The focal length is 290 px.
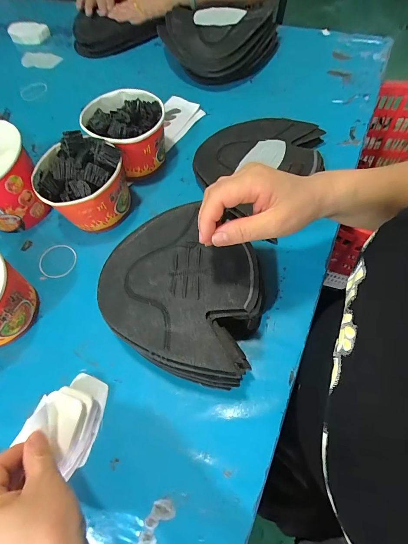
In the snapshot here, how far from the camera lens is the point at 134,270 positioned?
344 mm

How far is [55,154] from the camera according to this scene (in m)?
0.41

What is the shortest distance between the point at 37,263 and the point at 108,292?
0.16 meters

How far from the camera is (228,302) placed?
0.31 m

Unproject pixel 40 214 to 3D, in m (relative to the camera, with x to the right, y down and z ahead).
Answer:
(-0.246, -0.086, 0.442)

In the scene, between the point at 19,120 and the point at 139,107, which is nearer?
the point at 139,107

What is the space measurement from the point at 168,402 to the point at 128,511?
0.10m

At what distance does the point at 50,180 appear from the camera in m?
0.37

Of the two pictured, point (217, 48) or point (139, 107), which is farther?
point (217, 48)

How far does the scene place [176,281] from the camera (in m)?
0.33

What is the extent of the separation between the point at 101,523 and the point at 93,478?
0.129ft

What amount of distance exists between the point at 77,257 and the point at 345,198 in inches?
13.73

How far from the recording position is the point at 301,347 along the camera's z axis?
1.127ft

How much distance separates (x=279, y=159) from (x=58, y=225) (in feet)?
1.13

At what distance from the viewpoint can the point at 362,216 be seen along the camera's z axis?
30.0 centimetres

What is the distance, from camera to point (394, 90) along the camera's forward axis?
0.71m

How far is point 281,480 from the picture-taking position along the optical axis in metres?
0.37

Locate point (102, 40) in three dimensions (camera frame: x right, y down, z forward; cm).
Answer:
(-22.0, -50.1, 63.8)

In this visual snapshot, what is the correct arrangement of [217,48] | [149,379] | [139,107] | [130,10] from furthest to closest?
[130,10] → [217,48] → [139,107] → [149,379]

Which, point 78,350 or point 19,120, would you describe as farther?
point 19,120

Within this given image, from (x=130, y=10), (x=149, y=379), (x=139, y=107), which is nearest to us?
(x=149, y=379)

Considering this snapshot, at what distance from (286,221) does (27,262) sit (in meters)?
0.37

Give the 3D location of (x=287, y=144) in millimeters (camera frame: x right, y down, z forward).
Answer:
(126, -192, 443)
